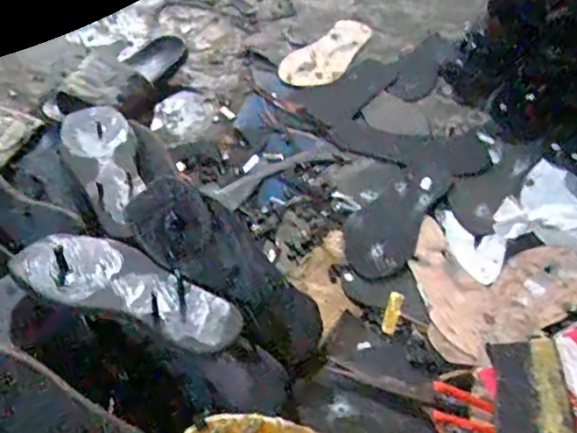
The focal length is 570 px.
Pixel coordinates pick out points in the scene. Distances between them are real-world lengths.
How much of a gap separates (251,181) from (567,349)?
1.420ft

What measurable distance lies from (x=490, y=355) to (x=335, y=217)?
25.2cm

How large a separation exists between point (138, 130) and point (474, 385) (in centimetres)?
50.2

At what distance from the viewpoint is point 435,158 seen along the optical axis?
0.836 meters

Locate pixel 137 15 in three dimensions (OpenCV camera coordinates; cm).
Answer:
(-26.7, -35.6, 100.6)

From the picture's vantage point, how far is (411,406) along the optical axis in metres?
0.563

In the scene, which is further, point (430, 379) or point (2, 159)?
point (2, 159)

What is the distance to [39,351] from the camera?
0.491 metres

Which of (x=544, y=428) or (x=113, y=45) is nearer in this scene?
(x=544, y=428)

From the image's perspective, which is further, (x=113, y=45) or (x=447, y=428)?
(x=113, y=45)

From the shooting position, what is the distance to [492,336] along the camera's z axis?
0.638 metres

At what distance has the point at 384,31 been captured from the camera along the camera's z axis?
3.345 ft

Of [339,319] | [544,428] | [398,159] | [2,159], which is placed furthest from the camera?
[398,159]

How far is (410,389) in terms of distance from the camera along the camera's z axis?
0.579m

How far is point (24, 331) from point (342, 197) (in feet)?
1.401

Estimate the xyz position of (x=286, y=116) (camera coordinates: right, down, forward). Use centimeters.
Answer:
(-0.3, -15.2, 86.3)

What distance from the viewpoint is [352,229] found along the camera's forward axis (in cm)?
72.9

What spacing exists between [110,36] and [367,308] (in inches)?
25.31

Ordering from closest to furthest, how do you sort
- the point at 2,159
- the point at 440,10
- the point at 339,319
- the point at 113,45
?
the point at 339,319
the point at 2,159
the point at 113,45
the point at 440,10

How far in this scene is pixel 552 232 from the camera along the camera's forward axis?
2.411 feet

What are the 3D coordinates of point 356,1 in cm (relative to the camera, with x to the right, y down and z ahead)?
(13.2, -41.7, 110.0)

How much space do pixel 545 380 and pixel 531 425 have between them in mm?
56

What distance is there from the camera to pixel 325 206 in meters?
0.755
